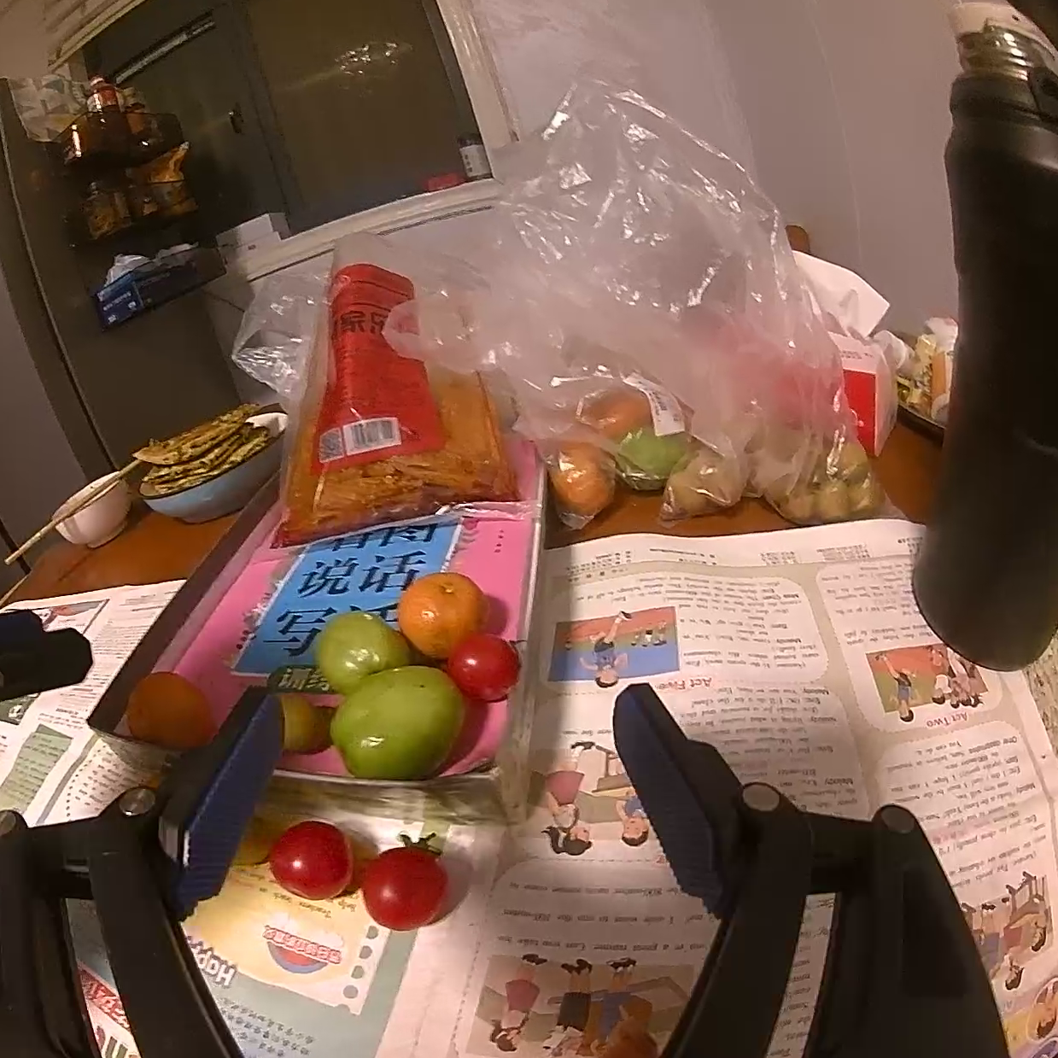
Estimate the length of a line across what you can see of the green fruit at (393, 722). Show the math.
Actual span ≈ 5.0 cm
Edge pixels: (331, 722), (462, 722)
Apparent span = 462 - 331 = 131 px
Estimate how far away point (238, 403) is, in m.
1.399
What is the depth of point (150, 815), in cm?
6.8
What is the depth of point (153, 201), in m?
0.846
